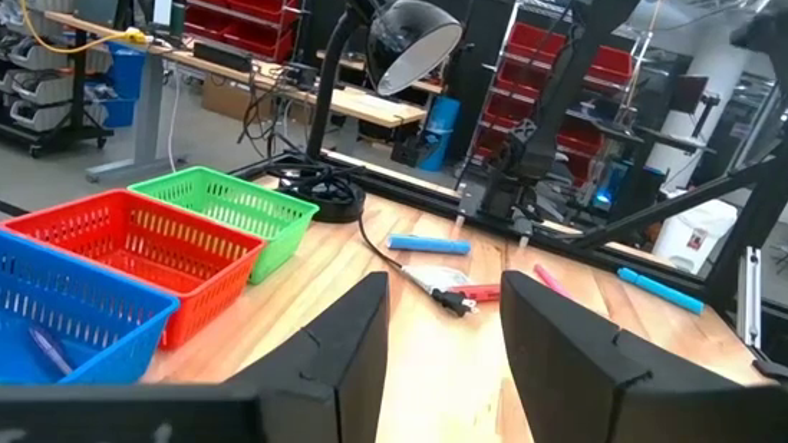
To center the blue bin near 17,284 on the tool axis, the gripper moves 277mm left and 97mm down.
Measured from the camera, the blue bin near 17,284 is 316mm away.
